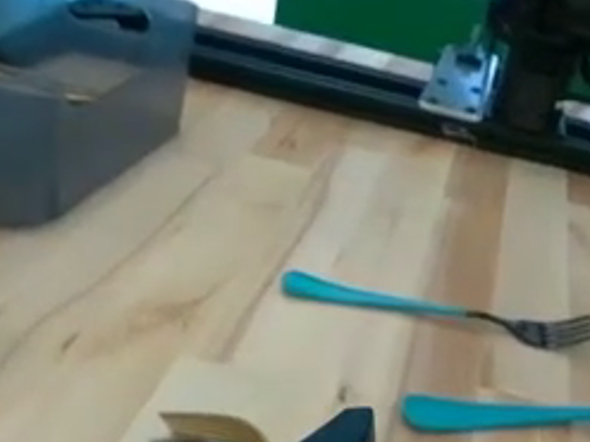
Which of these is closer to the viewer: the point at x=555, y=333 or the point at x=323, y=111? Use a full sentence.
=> Of the point at x=555, y=333 and the point at x=323, y=111, the lower depth value goes to the point at x=555, y=333.
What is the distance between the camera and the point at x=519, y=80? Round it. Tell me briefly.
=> The point at x=519, y=80 is at a depth of 58 centimetres.
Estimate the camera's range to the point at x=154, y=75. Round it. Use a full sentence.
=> The camera is separated from the point at x=154, y=75 by 49 centimetres.
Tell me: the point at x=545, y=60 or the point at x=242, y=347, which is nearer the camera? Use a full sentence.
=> When the point at x=545, y=60 and the point at x=242, y=347 are compared by distance to the camera, the closer is the point at x=242, y=347.
